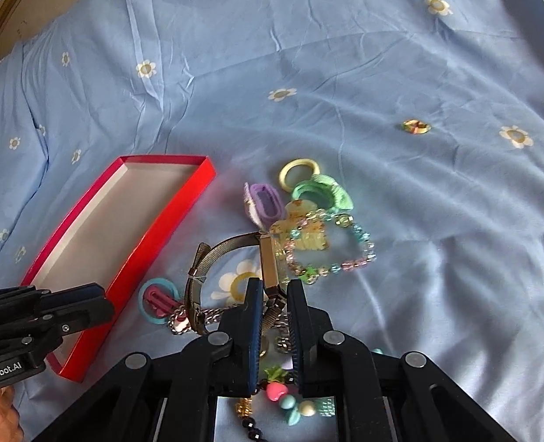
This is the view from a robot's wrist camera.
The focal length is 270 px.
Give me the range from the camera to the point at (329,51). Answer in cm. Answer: 37.9 centimetres
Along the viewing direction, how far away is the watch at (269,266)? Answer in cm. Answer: 12.6 centimetres
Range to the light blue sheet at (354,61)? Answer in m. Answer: 0.361 metres
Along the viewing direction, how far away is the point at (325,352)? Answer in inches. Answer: 3.0 inches
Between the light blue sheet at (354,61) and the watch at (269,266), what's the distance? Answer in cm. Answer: 38.6 centimetres
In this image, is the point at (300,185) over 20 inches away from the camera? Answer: no
